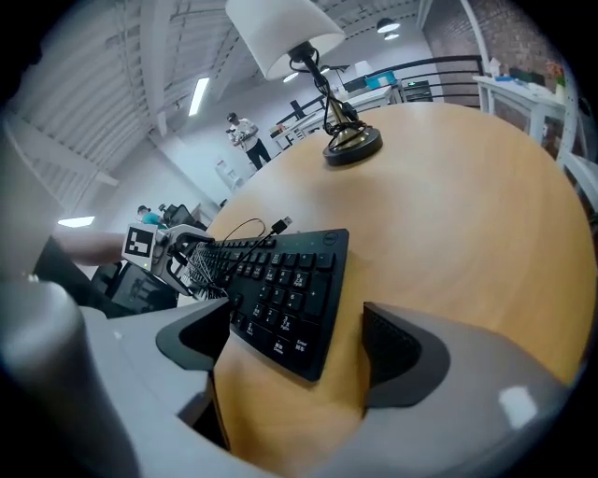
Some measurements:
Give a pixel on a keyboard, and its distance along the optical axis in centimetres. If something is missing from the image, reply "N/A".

x=285, y=285, 12.6 centimetres

